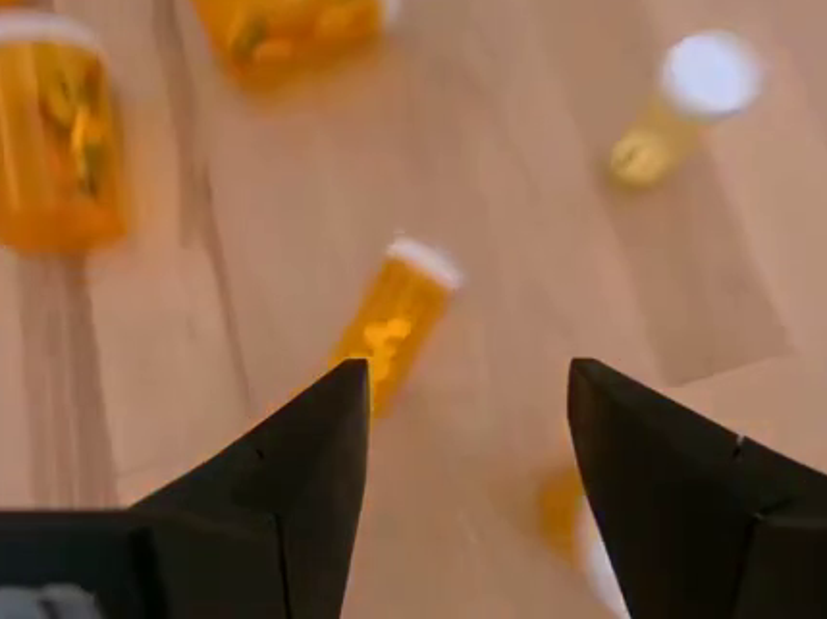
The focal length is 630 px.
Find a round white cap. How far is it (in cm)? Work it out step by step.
Location: (710, 70)
Opposite edges: (692, 38), (730, 114)
Span in the image = √((730 - 692)² + (114 - 38)²) = 85 px
Actual span ≈ 2.5 cm
Depth = focal length · actual span / span in the image = 630 · 2.5 / 85 = 18.5 cm
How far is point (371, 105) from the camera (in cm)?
23.9
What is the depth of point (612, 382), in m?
0.09
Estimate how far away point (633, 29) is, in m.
0.25
